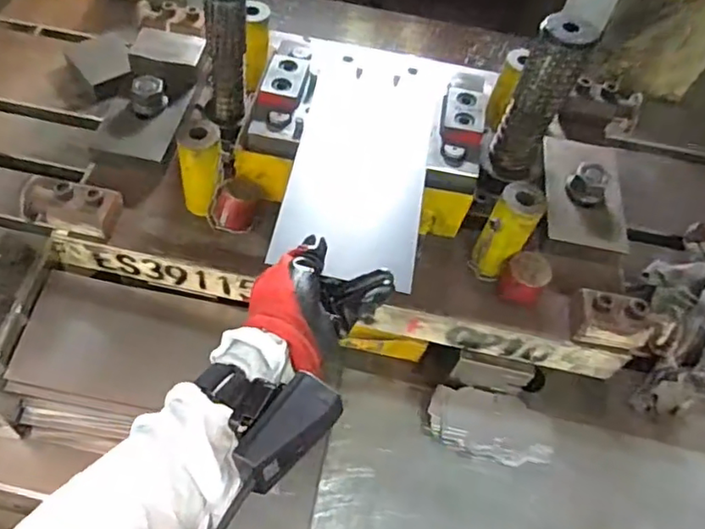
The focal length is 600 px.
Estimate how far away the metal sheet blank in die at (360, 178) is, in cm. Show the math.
Opposite edges: (382, 64), (335, 276)
Physical span ≈ 20.2 cm
Span in the image = √((382 - 335)² + (276 - 64)²) = 217 px
Depth = focal length × physical span / span in the image = 600 × 20.2 / 217 = 55.9 cm
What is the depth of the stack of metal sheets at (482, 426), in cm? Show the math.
Opposite edges: (426, 408), (553, 445)
Physical span ≈ 13.9 cm
Span in the image = √((553 - 426)² + (445 - 408)²) = 132 px
Depth = focal length × physical span / span in the image = 600 × 13.9 / 132 = 63.2 cm
